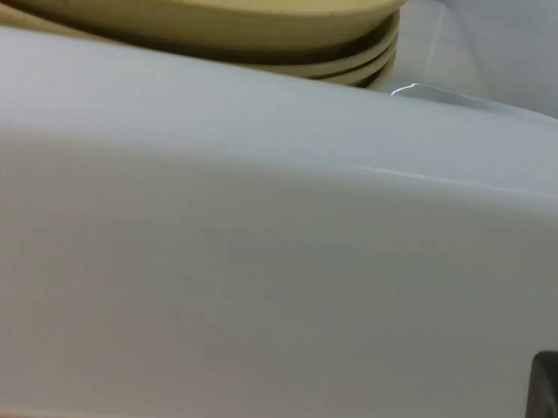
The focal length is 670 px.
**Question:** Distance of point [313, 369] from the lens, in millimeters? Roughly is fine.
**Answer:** 208

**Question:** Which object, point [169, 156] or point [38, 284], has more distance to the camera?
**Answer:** point [38, 284]

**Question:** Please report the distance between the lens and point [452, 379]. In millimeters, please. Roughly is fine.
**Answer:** 209

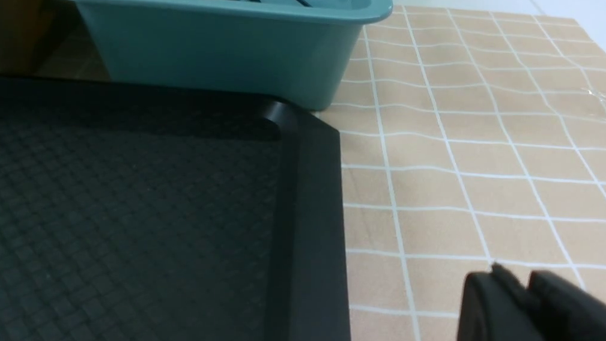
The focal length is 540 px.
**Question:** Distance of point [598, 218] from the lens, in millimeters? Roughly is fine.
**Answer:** 356

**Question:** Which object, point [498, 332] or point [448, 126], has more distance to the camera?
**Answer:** point [448, 126]

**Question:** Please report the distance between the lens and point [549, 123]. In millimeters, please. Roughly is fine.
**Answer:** 445

